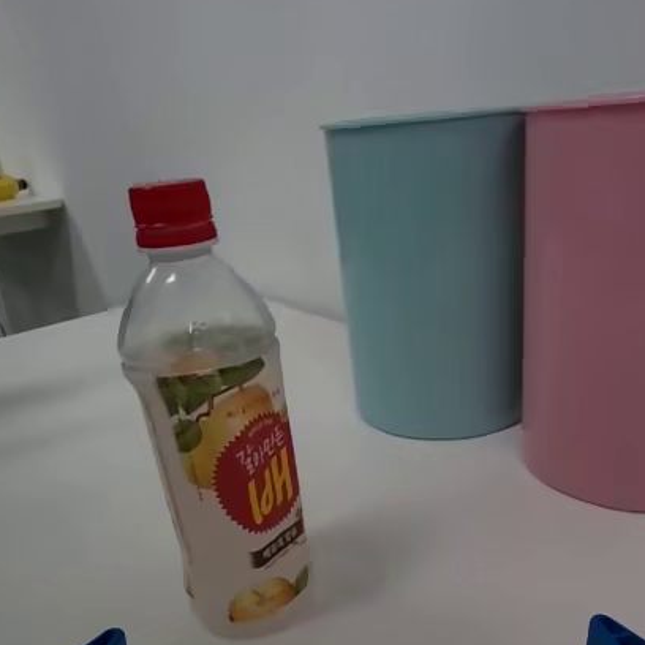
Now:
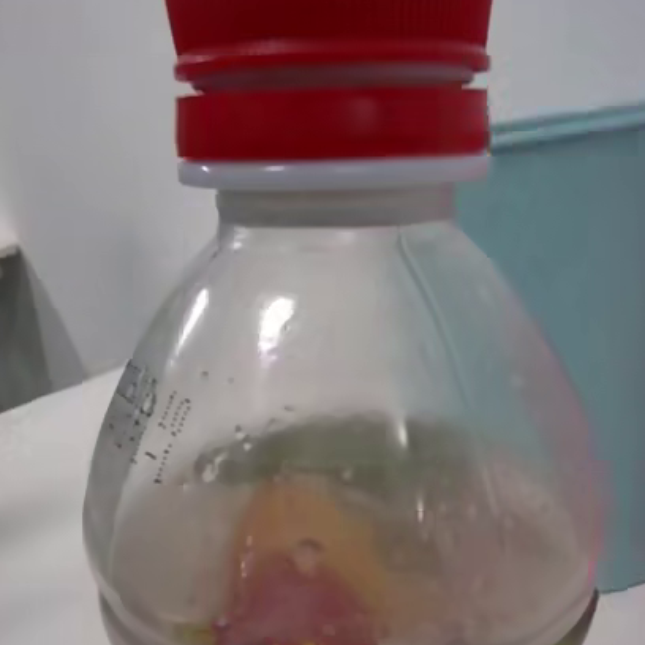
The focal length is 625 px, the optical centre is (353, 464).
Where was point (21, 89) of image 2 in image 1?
[79, 54]
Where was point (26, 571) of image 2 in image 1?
[59, 415]
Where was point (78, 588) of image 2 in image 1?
[97, 425]
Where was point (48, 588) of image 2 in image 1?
[75, 424]
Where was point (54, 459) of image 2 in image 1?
[84, 354]
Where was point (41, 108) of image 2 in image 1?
[95, 72]
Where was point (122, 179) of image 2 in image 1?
[158, 138]
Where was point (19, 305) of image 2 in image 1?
[57, 250]
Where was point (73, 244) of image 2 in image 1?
[111, 194]
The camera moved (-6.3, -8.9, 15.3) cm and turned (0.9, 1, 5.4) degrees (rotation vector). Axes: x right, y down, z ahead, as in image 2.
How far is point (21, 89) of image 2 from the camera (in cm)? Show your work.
In image 1: (79, 54)
Lens distortion: too large to triangulate
Estimated depth ≈ 99.0 cm
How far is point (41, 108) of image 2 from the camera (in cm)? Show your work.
In image 1: (95, 72)
Lens distortion: too large to triangulate
Estimated depth ≈ 96.7 cm
